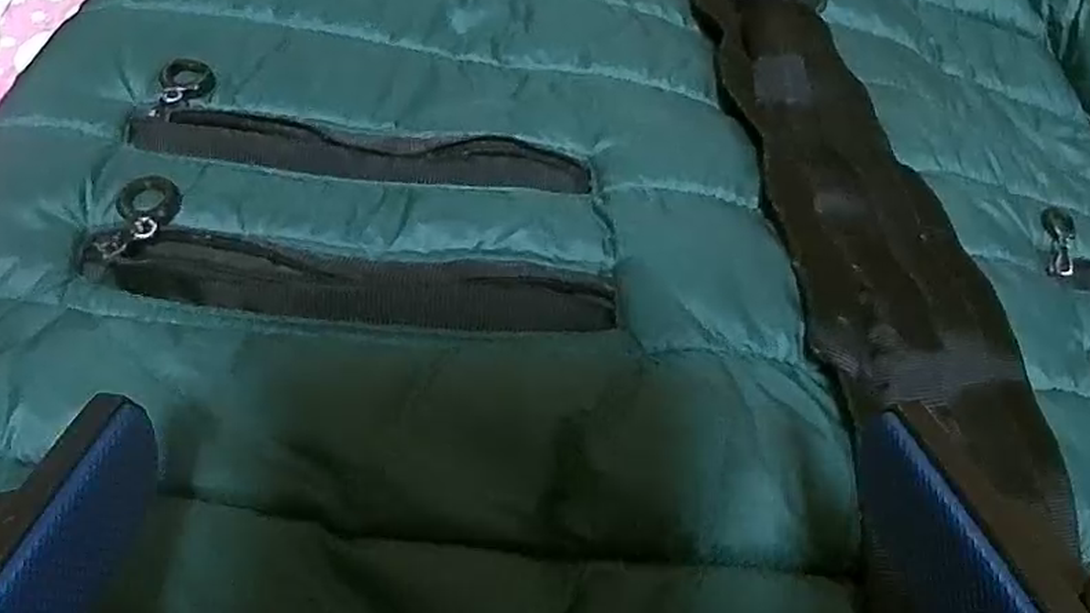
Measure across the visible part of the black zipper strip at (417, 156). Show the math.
Physical span ≈ 11.2 cm
Edges: (129, 129), (590, 173)
Span in the image = √((590 − 129)² + (173 − 129)²) = 463 px
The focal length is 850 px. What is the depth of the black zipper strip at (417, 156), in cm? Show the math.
Depth = focal length × physical span ÷ span in the image = 850 × 11.2 ÷ 463 = 20.6 cm
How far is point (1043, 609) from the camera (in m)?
0.062
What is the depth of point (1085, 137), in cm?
33.1
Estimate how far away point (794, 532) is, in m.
0.135
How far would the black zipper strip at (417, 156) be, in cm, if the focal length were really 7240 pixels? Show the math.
Depth = focal length × physical span ÷ span in the image = 7240 × 11.2 ÷ 463 = 175.1 cm
